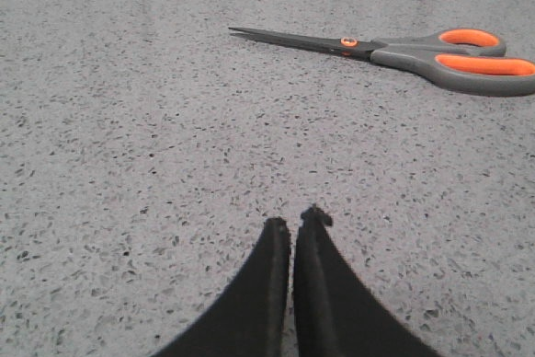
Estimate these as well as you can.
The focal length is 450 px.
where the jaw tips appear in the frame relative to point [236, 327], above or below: Above
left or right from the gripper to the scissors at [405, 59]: Right
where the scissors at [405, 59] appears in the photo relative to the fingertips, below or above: Above
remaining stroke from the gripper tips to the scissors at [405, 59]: 181 mm
